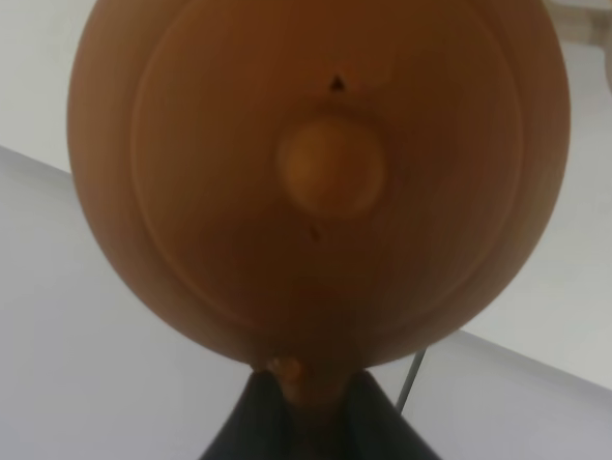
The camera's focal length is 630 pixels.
- Please compute the straight-line distance between pixel x=467, y=412 and pixel x=27, y=318. Measure in meters.
- 0.250 m.
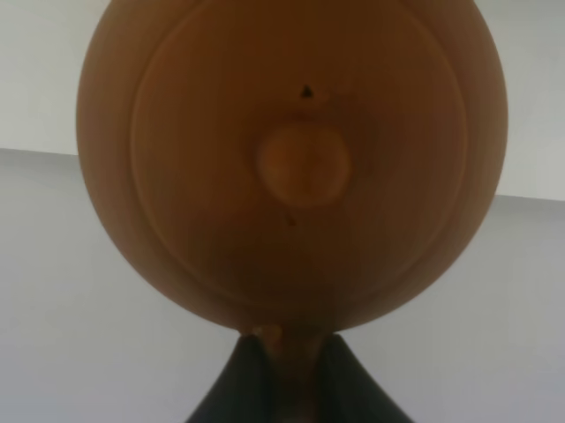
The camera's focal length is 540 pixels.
- Please compute the straight-line distance between pixel x=437, y=382 and pixel x=554, y=355. Measure in meters.
- 0.064 m.
